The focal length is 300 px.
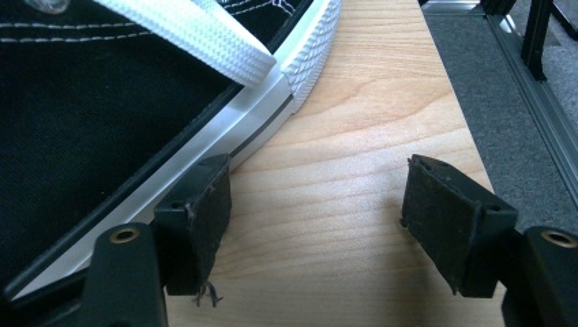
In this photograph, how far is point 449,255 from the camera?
2.81 inches

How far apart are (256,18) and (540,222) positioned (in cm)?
95.0

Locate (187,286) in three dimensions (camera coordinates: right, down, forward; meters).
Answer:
(-0.023, 0.028, 0.068)

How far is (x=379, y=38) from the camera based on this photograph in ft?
0.500

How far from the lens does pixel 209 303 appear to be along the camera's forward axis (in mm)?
93

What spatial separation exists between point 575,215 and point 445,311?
3.192 ft

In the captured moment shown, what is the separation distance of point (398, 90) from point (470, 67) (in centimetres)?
109.9

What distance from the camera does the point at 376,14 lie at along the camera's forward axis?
162 mm

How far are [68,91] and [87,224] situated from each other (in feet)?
0.108

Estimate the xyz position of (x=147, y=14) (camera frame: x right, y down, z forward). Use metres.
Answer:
(-0.029, -0.031, 0.061)

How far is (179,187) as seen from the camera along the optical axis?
0.069 metres

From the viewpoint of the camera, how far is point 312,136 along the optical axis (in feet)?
0.405

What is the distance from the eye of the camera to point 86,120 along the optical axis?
7.2 cm

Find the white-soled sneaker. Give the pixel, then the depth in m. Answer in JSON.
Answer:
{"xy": [102, 116], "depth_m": 0.074}

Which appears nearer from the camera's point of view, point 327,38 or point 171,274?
point 171,274

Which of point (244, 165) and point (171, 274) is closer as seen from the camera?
point (171, 274)

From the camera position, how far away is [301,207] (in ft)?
0.355

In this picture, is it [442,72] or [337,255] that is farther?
[442,72]
